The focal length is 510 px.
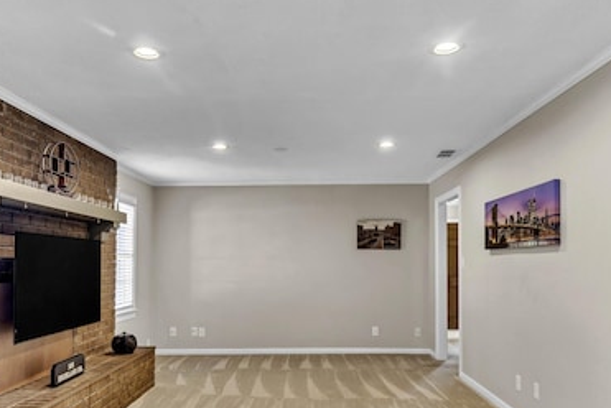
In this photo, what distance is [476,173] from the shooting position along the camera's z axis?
514 cm

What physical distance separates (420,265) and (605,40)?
4654 mm

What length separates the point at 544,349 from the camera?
11.7 ft

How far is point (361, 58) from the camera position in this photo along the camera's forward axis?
290 centimetres

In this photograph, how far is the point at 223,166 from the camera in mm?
5925

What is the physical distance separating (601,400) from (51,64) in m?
3.68

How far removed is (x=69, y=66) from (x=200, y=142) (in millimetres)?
1834

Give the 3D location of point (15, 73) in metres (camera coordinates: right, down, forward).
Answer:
(-1.75, -0.78, 3.08)

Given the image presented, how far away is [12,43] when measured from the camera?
2.68 meters

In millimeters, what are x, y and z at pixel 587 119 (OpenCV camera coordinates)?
(1676, -493, 3129)

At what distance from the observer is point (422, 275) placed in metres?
7.03

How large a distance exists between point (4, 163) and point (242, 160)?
257 centimetres

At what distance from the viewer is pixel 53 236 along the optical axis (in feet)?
12.5

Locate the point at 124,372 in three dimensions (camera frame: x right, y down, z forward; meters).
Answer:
(-1.59, 1.48, 4.27)

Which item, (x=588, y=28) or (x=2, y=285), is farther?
(x=2, y=285)

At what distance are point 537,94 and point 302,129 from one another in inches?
70.8

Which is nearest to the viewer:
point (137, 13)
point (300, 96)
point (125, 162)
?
point (137, 13)

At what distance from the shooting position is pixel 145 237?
266 inches

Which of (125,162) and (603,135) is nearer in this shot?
(603,135)

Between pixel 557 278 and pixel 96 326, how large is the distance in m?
3.90

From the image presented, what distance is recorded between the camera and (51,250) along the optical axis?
3.69 metres

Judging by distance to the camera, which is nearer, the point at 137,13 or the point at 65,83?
the point at 137,13

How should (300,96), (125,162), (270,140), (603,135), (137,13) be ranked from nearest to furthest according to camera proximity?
(137,13), (603,135), (300,96), (270,140), (125,162)
